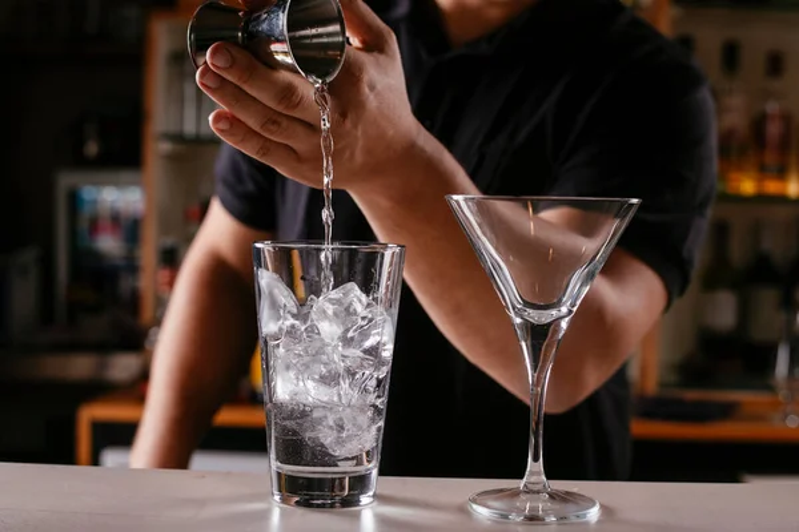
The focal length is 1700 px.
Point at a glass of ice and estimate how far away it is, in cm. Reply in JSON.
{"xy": [325, 365], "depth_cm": 98.4}
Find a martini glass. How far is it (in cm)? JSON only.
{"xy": [539, 310], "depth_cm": 102.2}
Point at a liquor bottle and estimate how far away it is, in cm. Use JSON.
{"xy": [762, 305], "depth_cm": 284.1}
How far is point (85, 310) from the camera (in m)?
3.529
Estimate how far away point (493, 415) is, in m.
1.517
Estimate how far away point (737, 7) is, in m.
2.875
